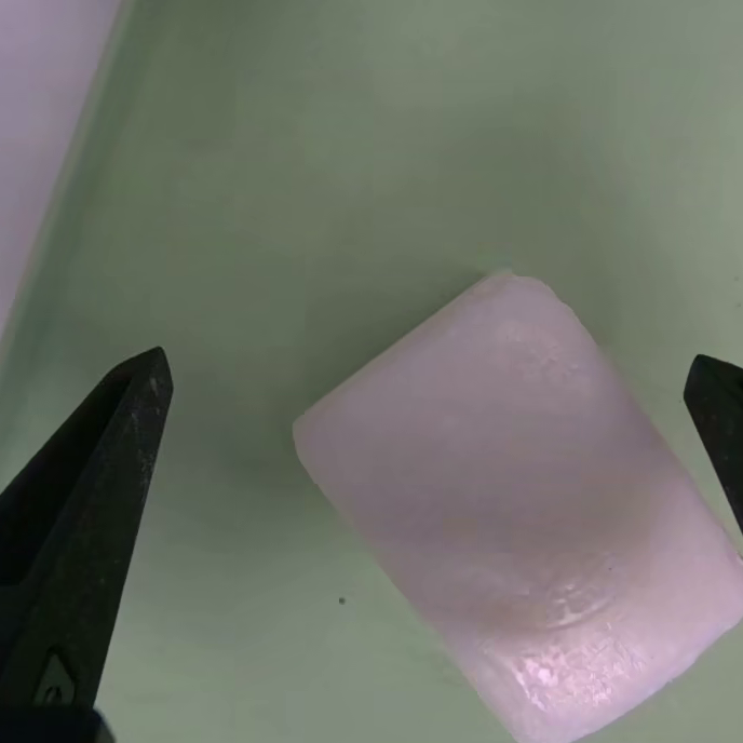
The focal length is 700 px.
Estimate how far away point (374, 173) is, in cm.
15.5
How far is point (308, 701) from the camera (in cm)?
16.7
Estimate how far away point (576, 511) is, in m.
0.136
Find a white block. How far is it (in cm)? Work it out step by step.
Location: (490, 462)
Endpoints: (401, 340), (662, 685)
Size in pixels = √((662 - 401)² + (685 - 340)²) = 433 px
Physical size ≈ 8.7 cm
Distance = focal length × physical size / size in pixels = 700 × 8.7 / 433 = 14.1 cm
